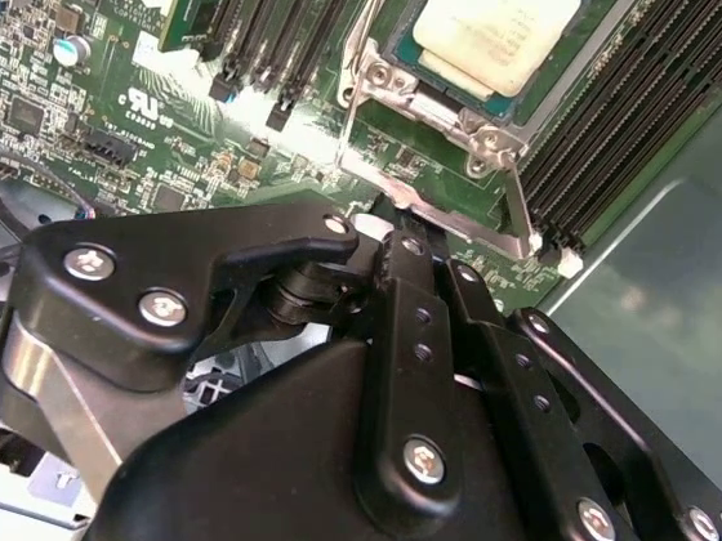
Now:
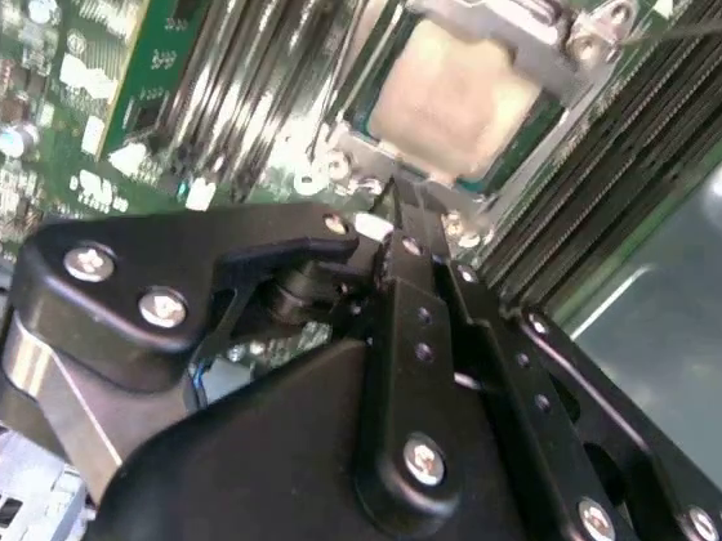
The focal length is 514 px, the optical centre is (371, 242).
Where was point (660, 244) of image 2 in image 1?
[691, 158]
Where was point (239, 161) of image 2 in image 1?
[285, 72]
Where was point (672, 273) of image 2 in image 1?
[704, 182]
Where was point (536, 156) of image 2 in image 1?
[572, 69]
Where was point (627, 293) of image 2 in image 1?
[658, 207]
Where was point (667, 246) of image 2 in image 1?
[698, 159]
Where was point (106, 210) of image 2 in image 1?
[152, 126]
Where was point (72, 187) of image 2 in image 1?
[121, 102]
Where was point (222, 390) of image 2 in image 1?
hidden
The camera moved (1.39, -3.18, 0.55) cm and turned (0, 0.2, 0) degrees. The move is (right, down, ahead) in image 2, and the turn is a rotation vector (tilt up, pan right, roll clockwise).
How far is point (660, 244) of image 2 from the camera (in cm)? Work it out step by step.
In image 1: (691, 158)
Lens distortion: small
Without the rotation = (691, 158) rotated by (0, -0.2, 0) degrees = (689, 158)
Parallax in y = 158 - 244 = -86 px
Pixels from centre = 158 - 242 = -84 px
Depth = (focal length * move down - pixels from centre * move ahead) / parallax = (514 * (-3.18) - (-84) * 0.55) / (-86) = (-1634.52 - (-46.2)) / (-86) = -1588.32 / (-86) = 18.5 cm
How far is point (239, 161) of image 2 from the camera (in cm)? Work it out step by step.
In image 1: (285, 72)
Lens distortion: small
Without the rotation = (285, 72) rotated by (0, -0.2, 0) degrees = (283, 72)
Parallax in y = 72 - 161 = -89 px
Pixels from centre = 72 - 242 = -170 px
Depth = (focal length * move down - pixels from centre * move ahead) / parallax = (514 * (-3.18) - (-170) * 0.55) / (-89) = (-1634.52 - (-93.5)) / (-89) = -1541.02 / (-89) = 17.3 cm
